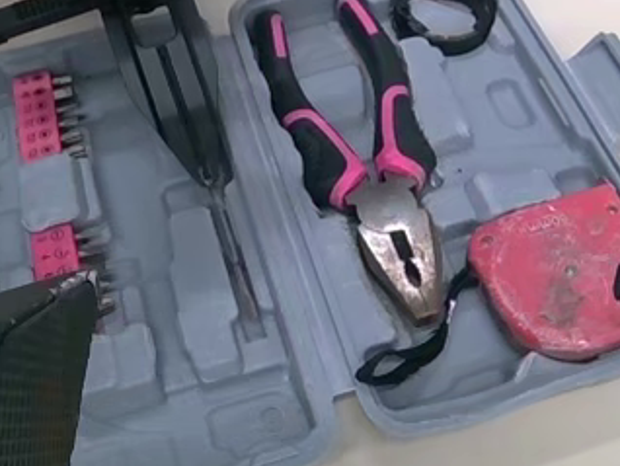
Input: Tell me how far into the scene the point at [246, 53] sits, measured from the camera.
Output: Roughly 314 mm.
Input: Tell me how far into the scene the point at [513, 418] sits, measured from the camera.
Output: Roughly 253 mm.
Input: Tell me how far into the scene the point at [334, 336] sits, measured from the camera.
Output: Roughly 254 mm.
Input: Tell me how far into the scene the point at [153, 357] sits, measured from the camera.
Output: Roughly 250 mm.
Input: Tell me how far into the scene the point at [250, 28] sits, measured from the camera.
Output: Roughly 330 mm.
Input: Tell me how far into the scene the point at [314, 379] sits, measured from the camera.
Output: Roughly 243 mm.
